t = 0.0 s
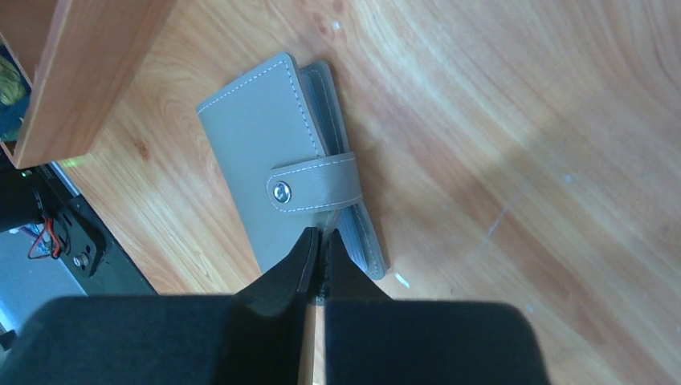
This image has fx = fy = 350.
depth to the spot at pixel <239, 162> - 16.8 centimeters
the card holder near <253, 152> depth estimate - 16.0 centimeters
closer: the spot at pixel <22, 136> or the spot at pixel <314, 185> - The spot at pixel <314, 185>
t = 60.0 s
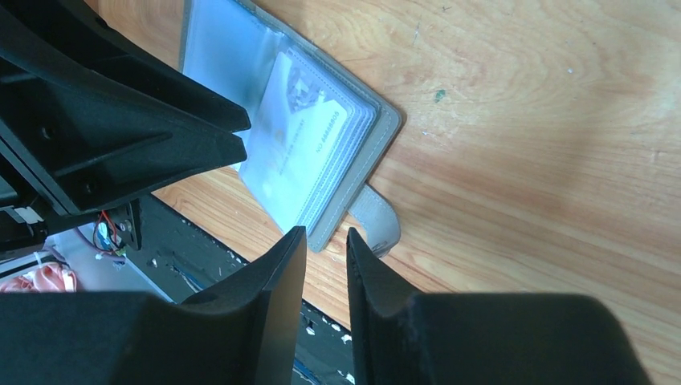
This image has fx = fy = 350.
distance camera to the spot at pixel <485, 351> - 3.0 centimeters
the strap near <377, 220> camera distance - 18.1 centimeters
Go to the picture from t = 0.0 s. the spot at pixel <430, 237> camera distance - 15.2 centimeters
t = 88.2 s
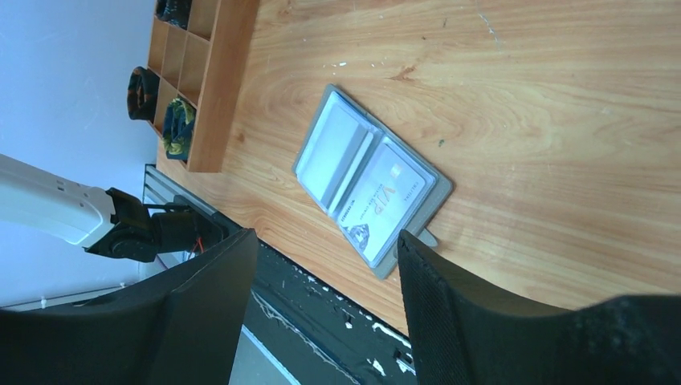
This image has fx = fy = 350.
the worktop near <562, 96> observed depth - 19.8 centimeters
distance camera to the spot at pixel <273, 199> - 41.1 centimeters
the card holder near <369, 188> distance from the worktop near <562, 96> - 14.8 centimeters
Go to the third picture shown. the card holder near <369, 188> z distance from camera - 29.0 centimeters
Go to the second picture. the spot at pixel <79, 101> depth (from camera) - 13.7 centimeters
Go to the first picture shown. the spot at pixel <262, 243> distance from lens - 18.0 centimeters
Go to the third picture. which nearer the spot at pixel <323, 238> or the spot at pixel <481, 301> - The spot at pixel <481, 301>
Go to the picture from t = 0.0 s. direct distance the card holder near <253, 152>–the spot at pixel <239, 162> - 1.2 centimeters
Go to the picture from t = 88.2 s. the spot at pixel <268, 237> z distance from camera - 41.9 centimeters
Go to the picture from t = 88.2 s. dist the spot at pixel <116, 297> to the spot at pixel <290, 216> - 31.2 centimeters
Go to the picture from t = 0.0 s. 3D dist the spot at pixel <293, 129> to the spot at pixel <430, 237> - 7.6 centimeters
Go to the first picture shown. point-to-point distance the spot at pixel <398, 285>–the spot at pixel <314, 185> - 6.8 centimeters
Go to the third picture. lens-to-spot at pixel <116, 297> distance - 7.5 centimeters
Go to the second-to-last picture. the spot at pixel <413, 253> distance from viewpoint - 17.5 centimeters
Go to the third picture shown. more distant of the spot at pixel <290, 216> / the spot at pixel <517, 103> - The spot at pixel <290, 216>
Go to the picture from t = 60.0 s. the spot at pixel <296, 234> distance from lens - 13.2 centimeters
